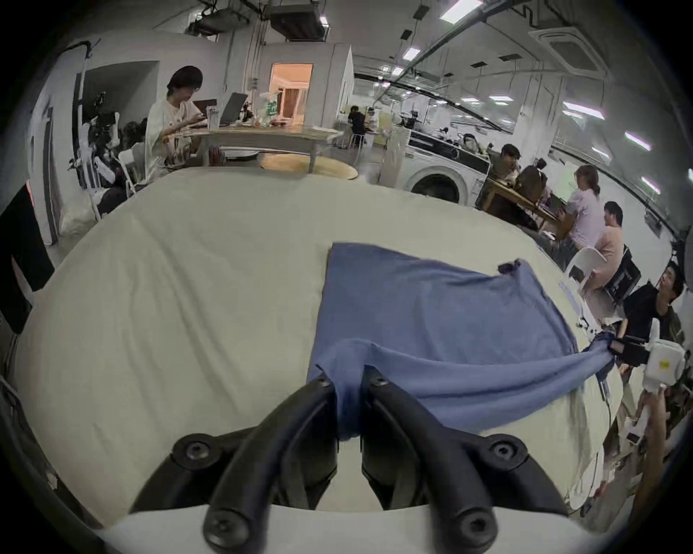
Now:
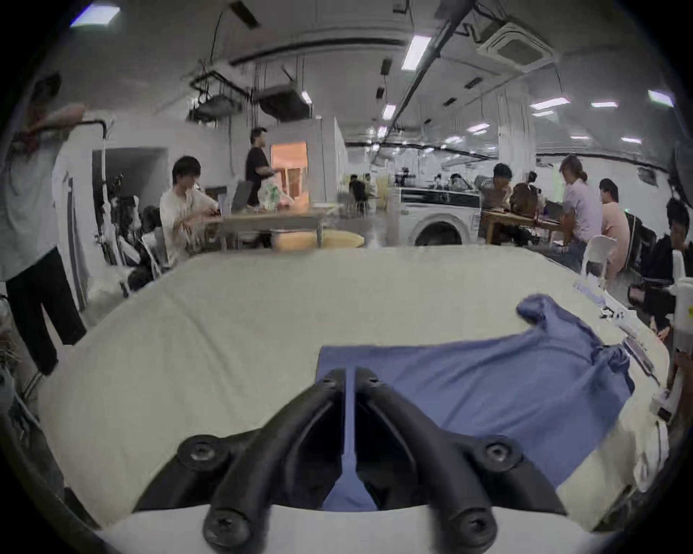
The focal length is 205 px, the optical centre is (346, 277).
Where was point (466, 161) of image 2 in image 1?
[477, 124]
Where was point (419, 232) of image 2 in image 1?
[420, 178]
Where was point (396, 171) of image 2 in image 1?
[403, 112]
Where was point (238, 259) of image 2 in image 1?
[220, 177]
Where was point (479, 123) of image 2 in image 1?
[503, 95]
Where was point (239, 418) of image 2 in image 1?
[220, 378]
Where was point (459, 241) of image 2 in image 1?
[457, 199]
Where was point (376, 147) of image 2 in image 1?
[386, 85]
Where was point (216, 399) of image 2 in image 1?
[191, 354]
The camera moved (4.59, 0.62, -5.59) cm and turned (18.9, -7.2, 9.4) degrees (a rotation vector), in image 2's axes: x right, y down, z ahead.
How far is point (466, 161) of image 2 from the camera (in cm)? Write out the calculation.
In image 1: (477, 124)
Lens distortion: too large to triangulate
Estimated depth ≈ 606.9 cm
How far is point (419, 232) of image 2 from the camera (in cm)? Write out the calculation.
In image 1: (420, 178)
Lens distortion: too large to triangulate
Estimated depth ≈ 126.9 cm
